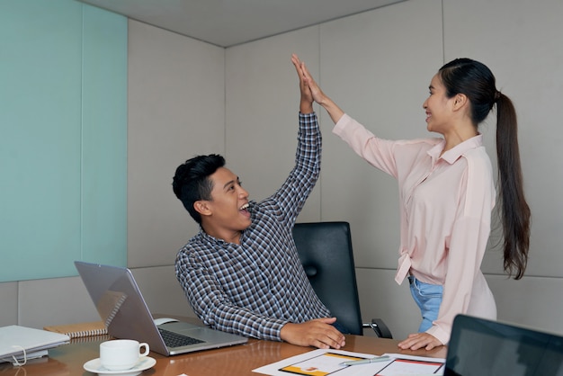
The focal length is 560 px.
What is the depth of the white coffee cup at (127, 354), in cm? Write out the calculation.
Endpoints: (99, 353), (149, 353)
Real size: about 13.1 cm
Apparent size = 149 - 99 = 50 px
Depth = focal length * real size / apparent size = 560 * 13.1 / 50 = 146.7 cm
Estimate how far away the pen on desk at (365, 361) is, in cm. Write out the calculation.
Endpoints: (340, 365), (390, 357)
Real size: about 14.3 cm
Apparent size = sqrt((390 - 340)^2 + (365 - 357)^2) = 51 px
Depth = focal length * real size / apparent size = 560 * 14.3 / 51 = 157.0 cm
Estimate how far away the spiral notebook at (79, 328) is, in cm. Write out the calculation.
Endpoints: (45, 329), (104, 324)
Real size: about 22.3 cm
Apparent size = sqrt((104 - 45)^2 + (329 - 324)^2) = 59 px
Depth = focal length * real size / apparent size = 560 * 22.3 / 59 = 211.7 cm
